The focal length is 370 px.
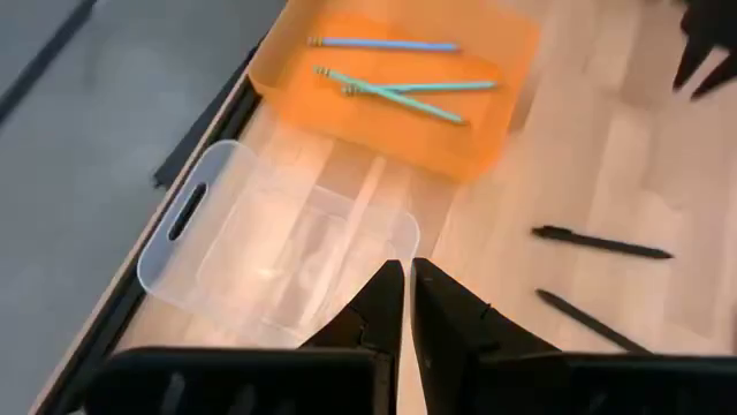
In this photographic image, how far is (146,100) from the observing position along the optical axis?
135.3 cm

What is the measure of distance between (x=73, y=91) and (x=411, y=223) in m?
1.561

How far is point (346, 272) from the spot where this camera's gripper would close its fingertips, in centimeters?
26.6

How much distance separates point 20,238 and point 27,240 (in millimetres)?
25

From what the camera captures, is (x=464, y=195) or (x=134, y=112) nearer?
(x=464, y=195)

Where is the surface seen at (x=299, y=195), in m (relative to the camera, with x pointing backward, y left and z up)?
(-0.392, 0.076, 0.016)

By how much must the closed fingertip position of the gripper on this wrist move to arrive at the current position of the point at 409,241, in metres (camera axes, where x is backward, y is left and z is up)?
(-0.273, -0.028, -0.012)

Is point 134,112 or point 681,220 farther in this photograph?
point 134,112

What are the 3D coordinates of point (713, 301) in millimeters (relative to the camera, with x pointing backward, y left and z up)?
(-374, -346, -92)

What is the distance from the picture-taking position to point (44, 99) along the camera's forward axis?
134.1cm

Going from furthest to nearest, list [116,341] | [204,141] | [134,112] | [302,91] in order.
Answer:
1. [134,112]
2. [302,91]
3. [204,141]
4. [116,341]

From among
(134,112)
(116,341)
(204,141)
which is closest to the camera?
(116,341)

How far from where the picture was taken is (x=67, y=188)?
124.8 centimetres

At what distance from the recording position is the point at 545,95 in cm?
44.3

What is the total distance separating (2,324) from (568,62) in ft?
5.232

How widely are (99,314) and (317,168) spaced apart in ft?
0.806

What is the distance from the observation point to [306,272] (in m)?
0.368

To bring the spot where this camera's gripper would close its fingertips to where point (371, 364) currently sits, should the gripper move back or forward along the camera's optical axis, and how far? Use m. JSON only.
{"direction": "back", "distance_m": 0.076}

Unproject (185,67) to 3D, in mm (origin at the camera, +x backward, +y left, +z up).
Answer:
(-1400, 704, 543)

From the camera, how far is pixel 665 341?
1.183 ft

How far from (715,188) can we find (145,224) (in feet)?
4.574

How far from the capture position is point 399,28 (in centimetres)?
46.0

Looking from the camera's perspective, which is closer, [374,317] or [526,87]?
[374,317]

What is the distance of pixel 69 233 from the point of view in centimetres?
120.4

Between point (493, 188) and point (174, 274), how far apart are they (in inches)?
13.31

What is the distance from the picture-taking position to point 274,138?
1.342ft

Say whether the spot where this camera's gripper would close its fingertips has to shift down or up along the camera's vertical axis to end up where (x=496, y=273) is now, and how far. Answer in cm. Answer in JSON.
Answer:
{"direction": "down", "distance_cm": 4.4}
